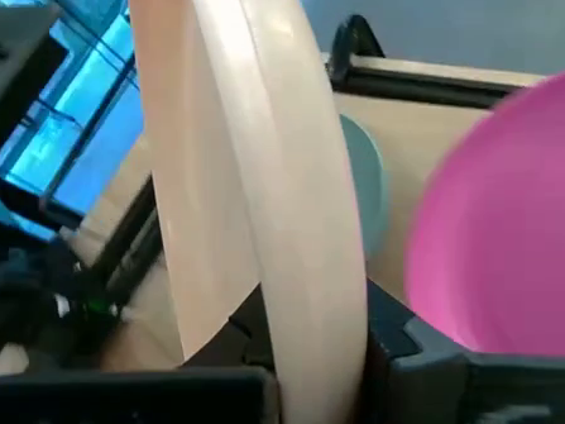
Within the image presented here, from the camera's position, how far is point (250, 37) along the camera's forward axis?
6.3 cm

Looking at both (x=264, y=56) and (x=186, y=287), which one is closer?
(x=264, y=56)

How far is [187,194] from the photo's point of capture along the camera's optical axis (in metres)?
0.22

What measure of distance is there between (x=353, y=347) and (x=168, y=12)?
0.16 metres

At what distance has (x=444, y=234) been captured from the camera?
0.21m

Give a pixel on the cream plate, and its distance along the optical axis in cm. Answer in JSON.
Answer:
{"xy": [274, 241], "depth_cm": 6.1}

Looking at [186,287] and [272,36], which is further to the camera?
[186,287]

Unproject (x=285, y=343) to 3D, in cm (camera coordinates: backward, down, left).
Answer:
(-6.2, 2.0, 0.0)

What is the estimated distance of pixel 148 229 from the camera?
1.531 feet

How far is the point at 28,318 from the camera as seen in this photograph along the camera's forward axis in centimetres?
39.1

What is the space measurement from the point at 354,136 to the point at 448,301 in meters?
0.15

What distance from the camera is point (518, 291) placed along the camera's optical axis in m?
0.20

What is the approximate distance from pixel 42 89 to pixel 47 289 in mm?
379

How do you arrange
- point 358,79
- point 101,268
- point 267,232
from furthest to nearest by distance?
point 101,268 > point 358,79 > point 267,232

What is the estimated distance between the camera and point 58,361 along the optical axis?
418 millimetres

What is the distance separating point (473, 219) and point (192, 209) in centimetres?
14.7

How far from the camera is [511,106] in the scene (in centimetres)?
20.9

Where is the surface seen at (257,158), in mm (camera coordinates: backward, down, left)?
(-61, -8, 4)
